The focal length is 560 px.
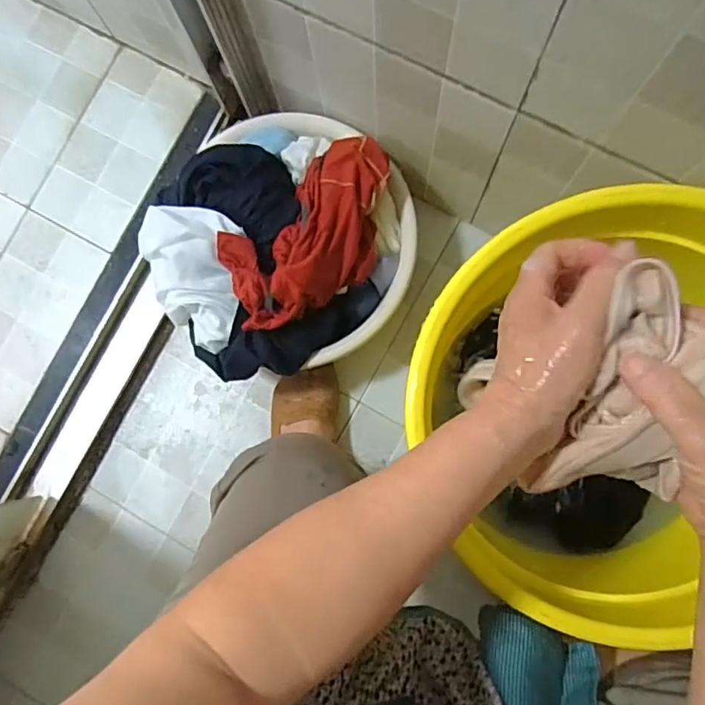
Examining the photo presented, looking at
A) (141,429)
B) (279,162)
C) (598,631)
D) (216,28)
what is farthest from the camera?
(141,429)

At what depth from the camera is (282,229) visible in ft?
2.165

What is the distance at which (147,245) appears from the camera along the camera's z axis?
652 mm

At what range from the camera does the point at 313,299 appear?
25.37 inches

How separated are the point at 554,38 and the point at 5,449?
830 millimetres

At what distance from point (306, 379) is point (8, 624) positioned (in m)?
0.538

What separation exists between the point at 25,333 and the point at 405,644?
69.1 cm

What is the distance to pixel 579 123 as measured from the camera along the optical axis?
0.510 meters

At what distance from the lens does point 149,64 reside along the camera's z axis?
2.824ft

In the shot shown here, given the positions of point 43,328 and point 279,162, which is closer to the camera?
point 279,162

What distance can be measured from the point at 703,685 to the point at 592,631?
13.1 cm

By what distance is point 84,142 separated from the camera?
846 mm

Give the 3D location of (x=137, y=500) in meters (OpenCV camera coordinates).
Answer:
(-0.311, 0.214, 0.785)

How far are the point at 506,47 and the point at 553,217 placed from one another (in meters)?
0.140

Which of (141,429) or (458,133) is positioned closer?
(458,133)

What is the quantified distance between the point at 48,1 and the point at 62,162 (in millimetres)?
262

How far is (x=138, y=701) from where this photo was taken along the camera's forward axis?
240 mm

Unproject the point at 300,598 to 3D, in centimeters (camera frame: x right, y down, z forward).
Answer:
(-2.6, 12.3, 27.3)

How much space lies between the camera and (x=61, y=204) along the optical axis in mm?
823

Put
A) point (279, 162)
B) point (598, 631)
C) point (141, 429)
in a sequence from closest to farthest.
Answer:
point (598, 631)
point (279, 162)
point (141, 429)

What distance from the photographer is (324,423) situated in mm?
731

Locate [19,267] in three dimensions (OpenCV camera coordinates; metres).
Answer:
(-0.493, -0.125, 0.819)

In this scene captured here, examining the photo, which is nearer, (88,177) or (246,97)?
(246,97)
